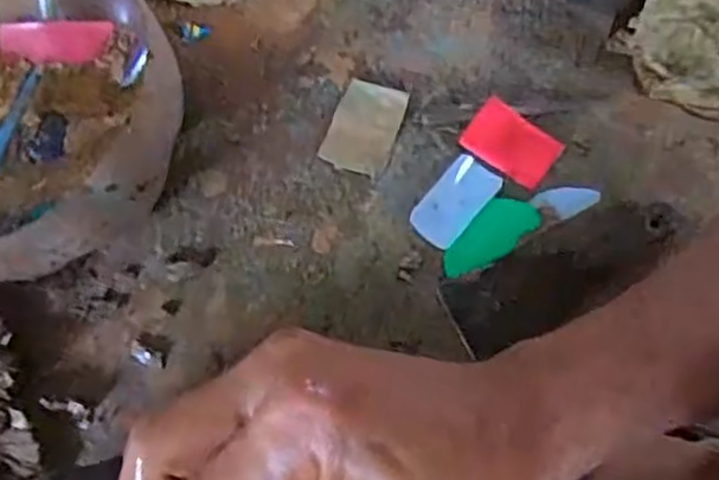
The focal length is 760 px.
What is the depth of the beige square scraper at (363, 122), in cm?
63.3
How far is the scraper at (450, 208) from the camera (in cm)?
60.8
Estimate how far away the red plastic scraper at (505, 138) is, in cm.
61.9
